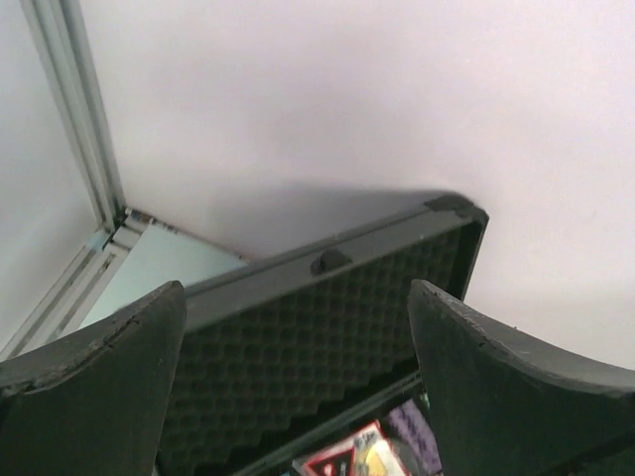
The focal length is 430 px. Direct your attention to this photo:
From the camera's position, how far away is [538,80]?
11.57 inches

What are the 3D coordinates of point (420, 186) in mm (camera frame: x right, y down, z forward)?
(95, -47, 401)

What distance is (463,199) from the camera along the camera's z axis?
1.286 feet

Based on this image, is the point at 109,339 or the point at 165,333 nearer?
the point at 109,339

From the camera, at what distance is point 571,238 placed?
39.2 centimetres

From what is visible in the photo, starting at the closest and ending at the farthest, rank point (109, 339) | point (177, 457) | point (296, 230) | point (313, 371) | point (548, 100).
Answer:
1. point (109, 339)
2. point (548, 100)
3. point (177, 457)
4. point (313, 371)
5. point (296, 230)

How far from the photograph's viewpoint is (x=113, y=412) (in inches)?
3.55

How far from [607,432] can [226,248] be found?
56.0 centimetres

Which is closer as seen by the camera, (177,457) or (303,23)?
(303,23)

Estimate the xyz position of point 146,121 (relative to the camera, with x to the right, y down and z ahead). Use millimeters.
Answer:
(-181, -123, 443)

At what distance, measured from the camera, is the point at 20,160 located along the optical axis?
1.277ft

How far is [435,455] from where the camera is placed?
431mm

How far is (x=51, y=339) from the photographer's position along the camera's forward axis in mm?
483

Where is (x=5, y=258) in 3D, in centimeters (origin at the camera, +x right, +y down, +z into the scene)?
(-32.2, 2.1, 42.4)

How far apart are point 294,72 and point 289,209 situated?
0.571 ft

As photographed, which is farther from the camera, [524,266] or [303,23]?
[524,266]

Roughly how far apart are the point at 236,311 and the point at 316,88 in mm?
193

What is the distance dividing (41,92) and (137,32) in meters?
0.11

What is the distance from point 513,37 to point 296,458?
0.39 meters

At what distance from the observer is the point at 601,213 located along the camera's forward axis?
36.1 centimetres

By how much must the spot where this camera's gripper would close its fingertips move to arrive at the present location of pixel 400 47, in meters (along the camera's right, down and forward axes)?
(0.066, -0.154, 0.155)

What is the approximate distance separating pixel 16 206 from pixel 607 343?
25.72 inches

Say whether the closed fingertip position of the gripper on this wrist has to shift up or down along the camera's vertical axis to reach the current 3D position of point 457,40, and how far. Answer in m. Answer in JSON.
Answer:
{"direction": "up", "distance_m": 0.151}

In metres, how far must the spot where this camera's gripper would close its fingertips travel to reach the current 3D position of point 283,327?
0.20

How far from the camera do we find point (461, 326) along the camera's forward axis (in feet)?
0.34

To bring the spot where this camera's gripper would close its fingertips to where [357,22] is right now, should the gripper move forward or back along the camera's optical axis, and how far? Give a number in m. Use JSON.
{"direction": "forward", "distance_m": 0.151}

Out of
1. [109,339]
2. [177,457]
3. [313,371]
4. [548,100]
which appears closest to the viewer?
[109,339]
